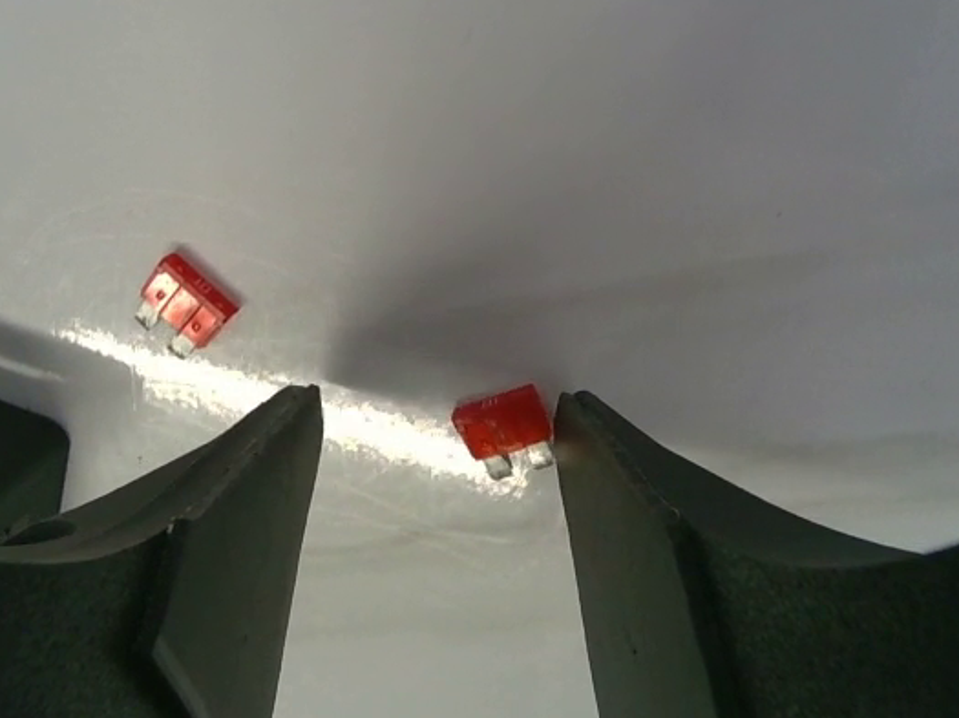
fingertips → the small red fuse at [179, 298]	58 mm
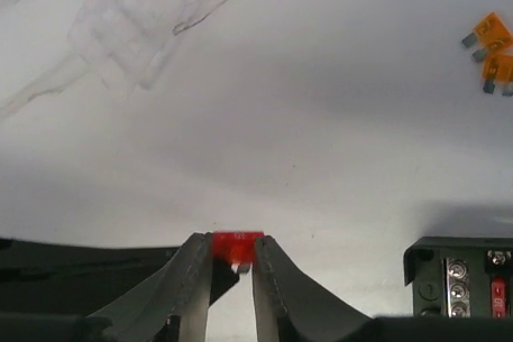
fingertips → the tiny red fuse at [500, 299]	132 mm
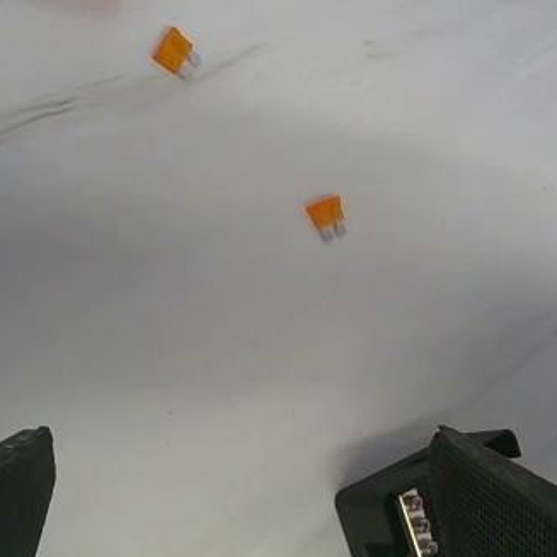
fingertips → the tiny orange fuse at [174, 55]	206 mm
